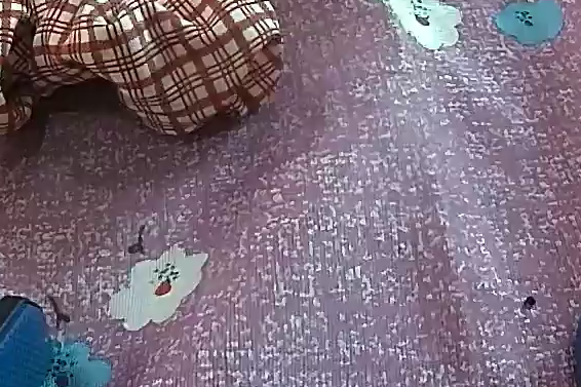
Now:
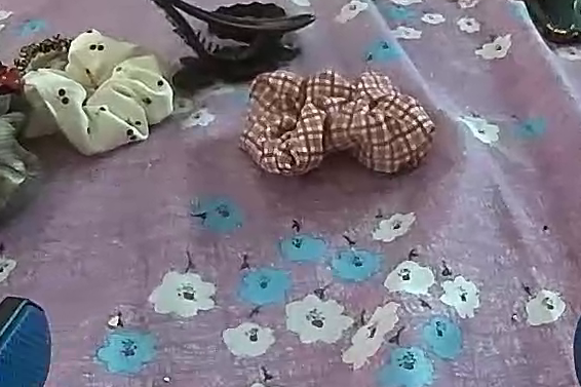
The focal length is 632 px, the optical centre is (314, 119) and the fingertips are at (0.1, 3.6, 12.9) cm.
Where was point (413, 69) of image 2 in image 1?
out of view
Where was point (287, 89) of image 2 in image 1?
out of view
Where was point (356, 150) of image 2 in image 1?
[99, 88]
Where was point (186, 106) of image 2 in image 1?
out of view
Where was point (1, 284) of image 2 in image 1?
out of view
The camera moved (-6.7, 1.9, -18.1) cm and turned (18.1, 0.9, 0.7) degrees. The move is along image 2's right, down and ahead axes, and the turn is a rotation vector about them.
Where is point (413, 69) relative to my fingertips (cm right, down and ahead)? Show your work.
Match in image 1: out of view, so can't triangulate
Depth: about 37.8 cm
Right of the camera = (x - centre x) * depth / focal length = (413 - 314) * 37.8 / 632 = 5.9 cm
Down from the camera = (y - centre y) * depth / focal length = (69 - 119) * 37.8 / 632 = -3.0 cm
From the fingertips = (right, down, depth) - fingertips = (5.9, -3.0, 37.8) - (0.1, 3.6, 12.9) = (5.8, -6.6, 24.9) cm
Would the fingertips close on that exact spot? no
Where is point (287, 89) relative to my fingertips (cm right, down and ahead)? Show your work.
Match in image 1: out of view, so can't triangulate
Depth: about 31.8 cm
Right of the camera = (x - centre x) * depth / focal length = (287 - 314) * 31.8 / 632 = -1.4 cm
Down from the camera = (y - centre y) * depth / focal length = (89 - 119) * 31.8 / 632 = -1.5 cm
From the fingertips = (right, down, depth) - fingertips = (-1.4, -1.5, 31.8) - (0.1, 3.6, 12.9) = (-1.5, -5.1, 18.9) cm
Would the fingertips close on that exact spot? no
